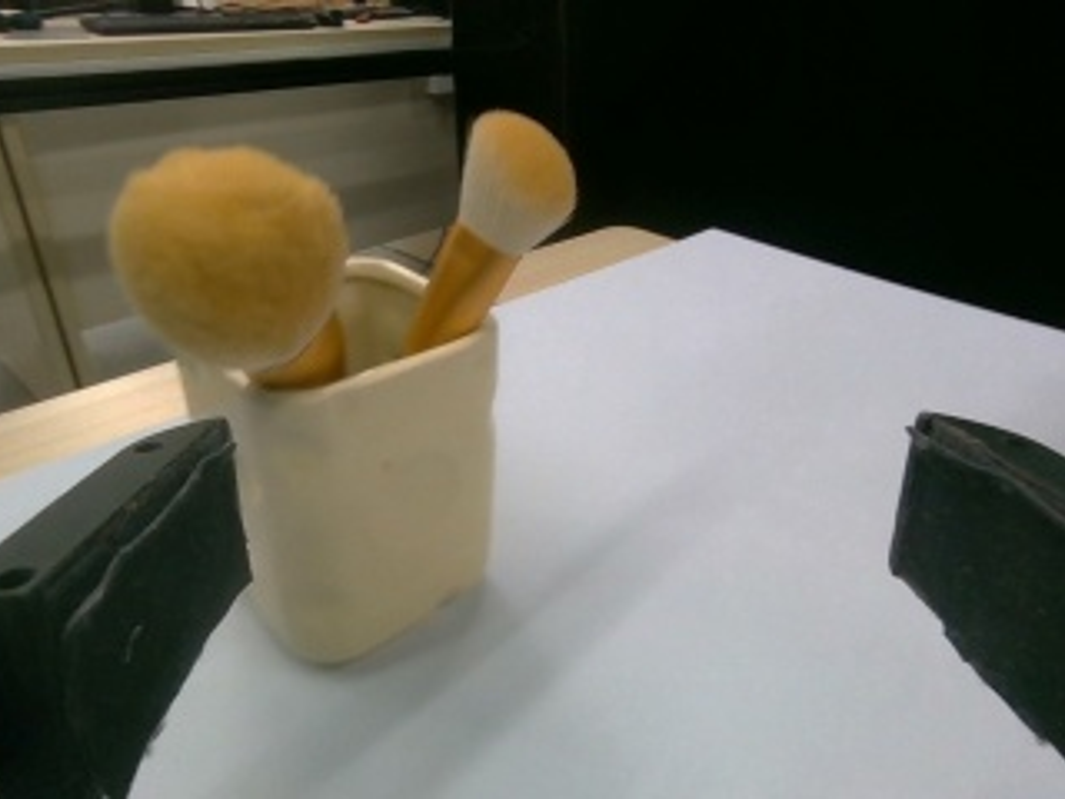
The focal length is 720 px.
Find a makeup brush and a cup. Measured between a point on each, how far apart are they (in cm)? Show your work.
Makeup brush: at (517, 174), depth ≈ 18.6 cm
Cup: at (364, 451), depth ≈ 19.7 cm
Offset across the image ≈ 8.3 cm
Depth offset = 19.7 - 18.6 = 1.1 cm
Total distance = sqrt(offset across the image^2 + depth offset^2) = sqrt(8.3^2 + 1.1^2) = 8.4 cm
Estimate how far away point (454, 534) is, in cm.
24.2
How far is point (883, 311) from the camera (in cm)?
50.8
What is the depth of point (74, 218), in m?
1.260
